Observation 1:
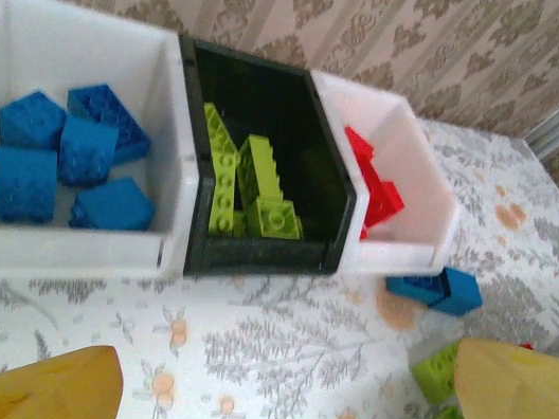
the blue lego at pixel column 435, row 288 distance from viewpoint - 37.8 centimeters
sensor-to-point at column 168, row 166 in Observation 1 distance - 26.9 centimeters
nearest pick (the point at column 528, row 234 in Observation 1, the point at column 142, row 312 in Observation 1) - The point at column 142, row 312 in Observation 1
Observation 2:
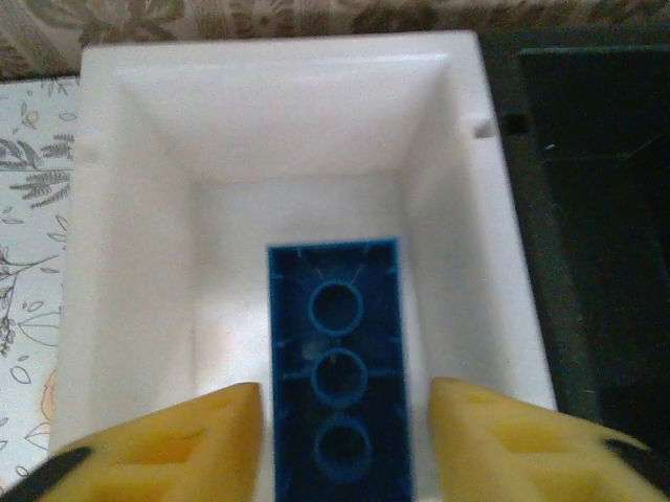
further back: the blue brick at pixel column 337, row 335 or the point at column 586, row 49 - The point at column 586, row 49
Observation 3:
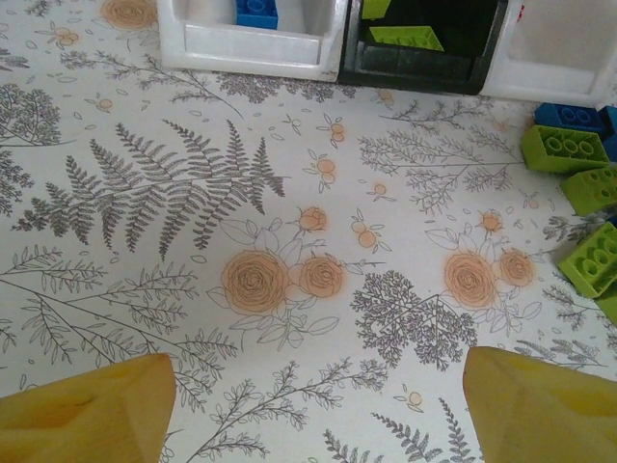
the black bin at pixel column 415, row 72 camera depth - 28.4 centimeters
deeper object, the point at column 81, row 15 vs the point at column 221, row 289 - The point at column 81, row 15
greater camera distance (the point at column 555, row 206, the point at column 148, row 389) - The point at column 555, row 206
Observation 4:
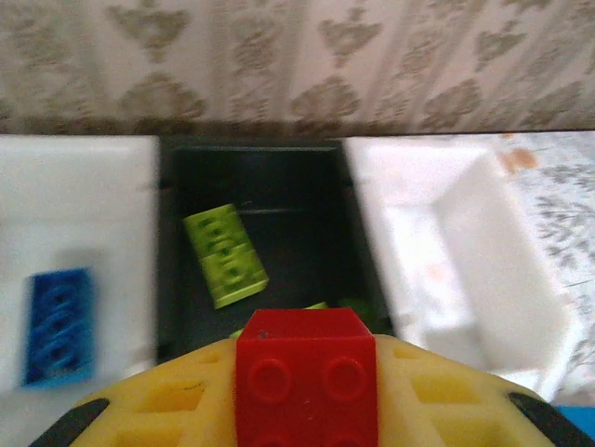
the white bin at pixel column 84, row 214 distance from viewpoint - 24.9 centimeters
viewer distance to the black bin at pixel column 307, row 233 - 28.9 centimeters
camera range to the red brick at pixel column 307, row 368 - 7.3 centimeters
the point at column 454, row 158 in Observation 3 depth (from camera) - 30.3 centimeters
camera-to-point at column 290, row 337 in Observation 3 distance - 21.7 centimeters
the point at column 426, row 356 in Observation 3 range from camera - 23.0 centimeters
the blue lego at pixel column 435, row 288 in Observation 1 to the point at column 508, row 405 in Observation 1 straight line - 32.4 centimeters
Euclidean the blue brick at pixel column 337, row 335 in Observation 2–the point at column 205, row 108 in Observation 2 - 8.8 centimeters
